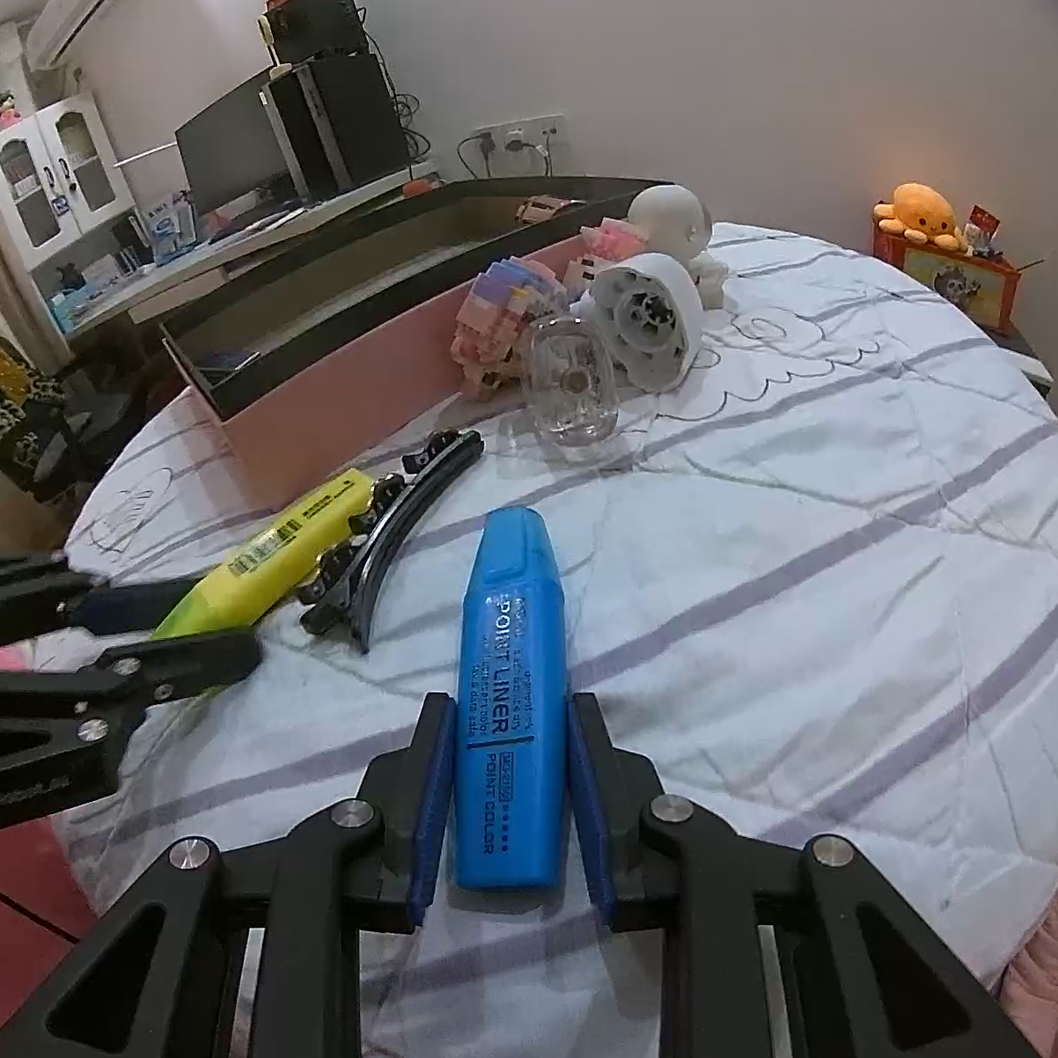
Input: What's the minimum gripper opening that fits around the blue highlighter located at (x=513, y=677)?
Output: ~2.4 cm
